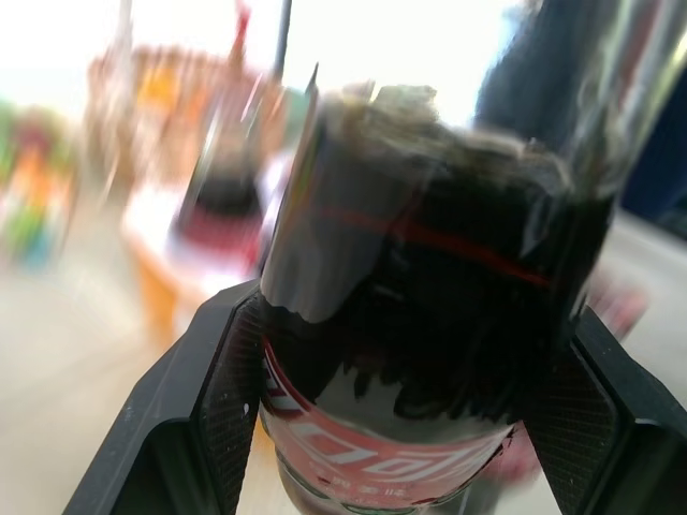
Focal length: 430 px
Q1. How distant is pixel (205, 352) from pixel (217, 475)? [m]
A1. roughly 0.018 meters

Q2. camera to pixel (271, 309) longer than camera to pixel (54, 186)?
A2. no

Q3. Between pixel (503, 415) and pixel (199, 497), how far is it? [m]
A3. roughly 0.048 meters

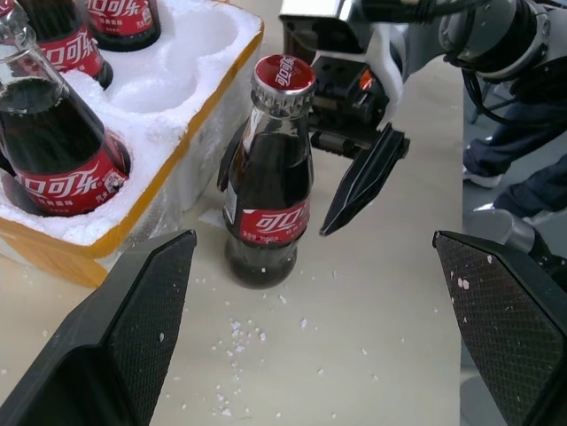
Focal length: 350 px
Q4. How distant is pixel (48, 76) from pixel (212, 51)? [m]
A4. roughly 0.177 meters

Q5. camera to pixel (309, 43) longer than camera to pixel (361, 291)?
A5. no

Q6. Between pixel (239, 260) and pixel (361, 291), how far is it? [m]
A6. roughly 0.105 meters

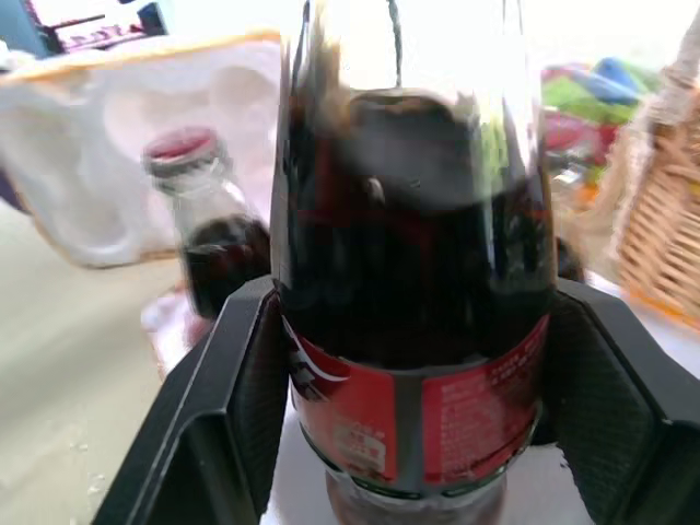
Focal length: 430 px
Q7. How distant is pixel (152, 161) from pixel (481, 505)? [m]
A7. roughly 0.150 meters

Q8. Between pixel (429, 469) and pixel (257, 481), how far is it? [m]
A8. roughly 0.027 meters

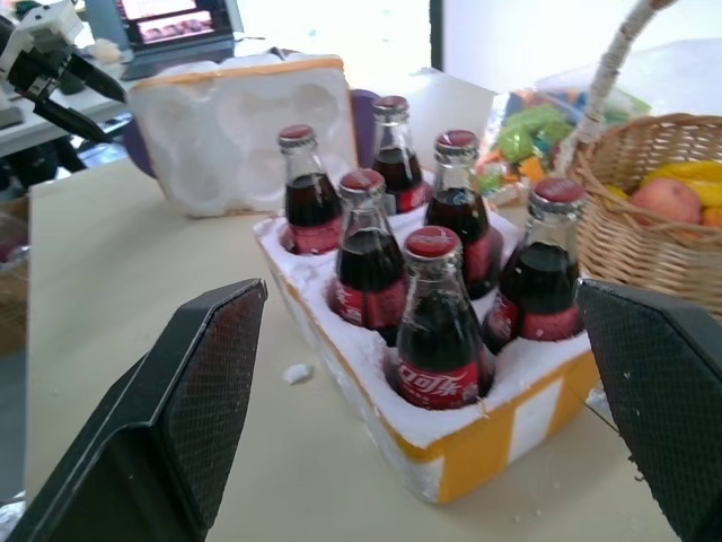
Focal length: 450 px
Q9. How distant is pixel (636, 350) from pixel (232, 93)? [m]
A9. roughly 0.491 meters

Q10. Between pixel (196, 174) and pixel (124, 396), how far is it? [m]
A10. roughly 0.525 meters

